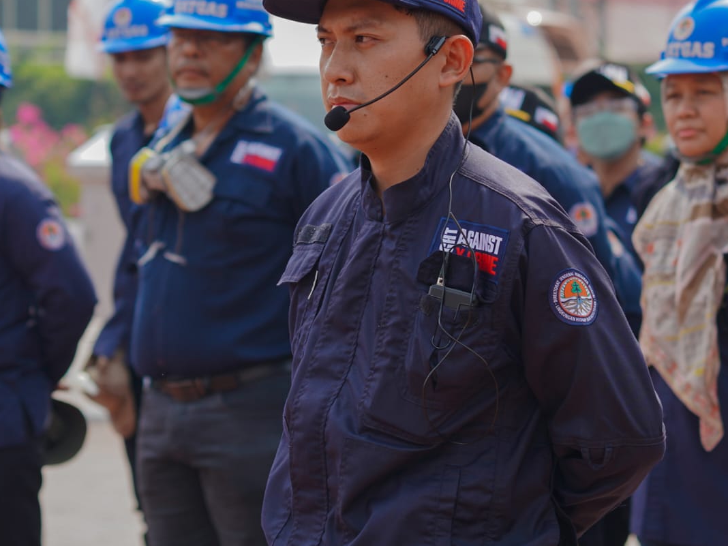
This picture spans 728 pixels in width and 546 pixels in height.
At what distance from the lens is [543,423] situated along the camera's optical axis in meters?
2.74

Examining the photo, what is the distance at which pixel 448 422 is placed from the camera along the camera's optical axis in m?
2.62

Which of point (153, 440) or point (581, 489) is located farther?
point (153, 440)

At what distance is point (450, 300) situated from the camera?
260 cm

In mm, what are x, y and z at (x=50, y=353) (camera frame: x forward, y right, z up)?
(5273, -1122, -287)

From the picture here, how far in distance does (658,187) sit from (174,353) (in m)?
1.71

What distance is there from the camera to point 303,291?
2.95 metres

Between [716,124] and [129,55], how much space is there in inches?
129

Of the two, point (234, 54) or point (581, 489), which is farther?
point (234, 54)

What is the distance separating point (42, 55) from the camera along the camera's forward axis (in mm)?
43178

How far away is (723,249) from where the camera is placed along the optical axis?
4.10 metres

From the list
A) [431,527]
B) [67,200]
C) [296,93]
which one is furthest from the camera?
[67,200]

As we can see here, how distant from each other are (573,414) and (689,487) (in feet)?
5.15

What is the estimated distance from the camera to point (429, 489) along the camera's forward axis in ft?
8.55

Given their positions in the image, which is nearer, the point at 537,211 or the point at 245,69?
the point at 537,211

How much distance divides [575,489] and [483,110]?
2650 millimetres

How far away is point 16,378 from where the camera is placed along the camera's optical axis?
515 cm

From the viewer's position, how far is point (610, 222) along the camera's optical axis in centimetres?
629

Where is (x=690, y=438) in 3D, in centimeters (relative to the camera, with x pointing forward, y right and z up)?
(414, 92, -47)

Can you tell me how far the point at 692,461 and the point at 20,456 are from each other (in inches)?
91.5

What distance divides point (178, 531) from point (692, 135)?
2028mm

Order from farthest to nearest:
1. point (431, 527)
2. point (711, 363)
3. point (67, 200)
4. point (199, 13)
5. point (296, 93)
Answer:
point (67, 200) → point (296, 93) → point (199, 13) → point (711, 363) → point (431, 527)

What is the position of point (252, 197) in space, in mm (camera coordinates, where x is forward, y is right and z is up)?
(4710, -357, 242)
